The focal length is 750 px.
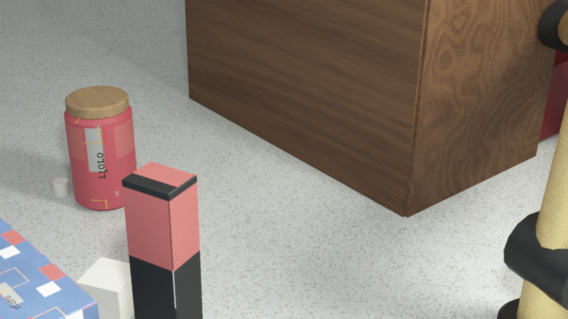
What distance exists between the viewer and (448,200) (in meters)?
0.98

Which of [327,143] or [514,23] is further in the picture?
[327,143]

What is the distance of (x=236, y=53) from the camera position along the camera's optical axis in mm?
1123

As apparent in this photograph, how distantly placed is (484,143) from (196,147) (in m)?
0.41

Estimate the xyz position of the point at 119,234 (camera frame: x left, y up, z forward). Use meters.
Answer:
(0.197, -0.090, 0.896)

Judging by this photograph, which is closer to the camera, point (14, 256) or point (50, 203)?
point (14, 256)

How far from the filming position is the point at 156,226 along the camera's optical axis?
600 mm

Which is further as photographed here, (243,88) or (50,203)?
(243,88)

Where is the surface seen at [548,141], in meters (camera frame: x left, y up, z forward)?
(-0.404, 0.028, 1.144)

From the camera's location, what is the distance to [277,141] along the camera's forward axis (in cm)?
110.6

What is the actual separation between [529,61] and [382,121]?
230 mm

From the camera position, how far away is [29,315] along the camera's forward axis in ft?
1.45

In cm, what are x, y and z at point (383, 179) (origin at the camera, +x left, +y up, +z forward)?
(-12.6, -2.5, 94.9)

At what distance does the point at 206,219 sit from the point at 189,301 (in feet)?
0.94

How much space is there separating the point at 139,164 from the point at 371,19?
39.2cm

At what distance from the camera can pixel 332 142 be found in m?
1.01

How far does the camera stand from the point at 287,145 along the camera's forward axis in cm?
109.0

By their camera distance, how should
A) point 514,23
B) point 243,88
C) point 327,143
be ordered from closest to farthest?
1. point 514,23
2. point 327,143
3. point 243,88

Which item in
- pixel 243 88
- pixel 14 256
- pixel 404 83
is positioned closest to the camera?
pixel 14 256

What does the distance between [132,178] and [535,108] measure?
2.160 ft

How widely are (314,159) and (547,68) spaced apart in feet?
1.12

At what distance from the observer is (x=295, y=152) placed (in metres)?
1.08

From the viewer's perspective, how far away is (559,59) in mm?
1195
